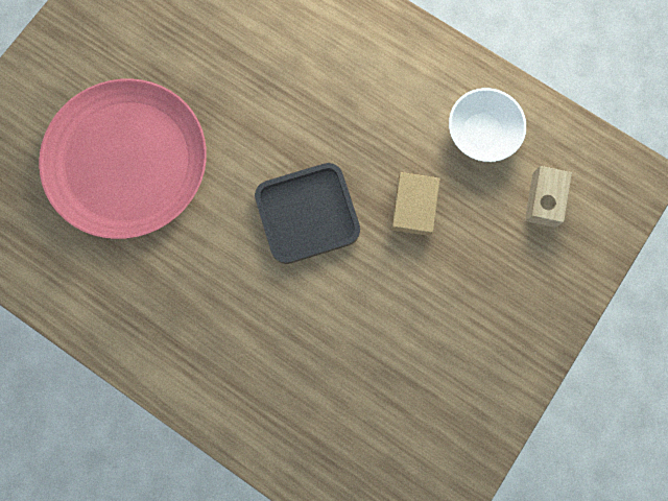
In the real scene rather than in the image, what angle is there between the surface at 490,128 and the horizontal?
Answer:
~0 degrees.
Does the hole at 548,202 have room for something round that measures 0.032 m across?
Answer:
No.
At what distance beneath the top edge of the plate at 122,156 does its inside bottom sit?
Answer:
~0.016 m.
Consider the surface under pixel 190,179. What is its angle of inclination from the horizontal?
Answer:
~26 degrees.
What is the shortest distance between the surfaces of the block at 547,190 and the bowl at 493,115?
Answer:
~0.038 m.
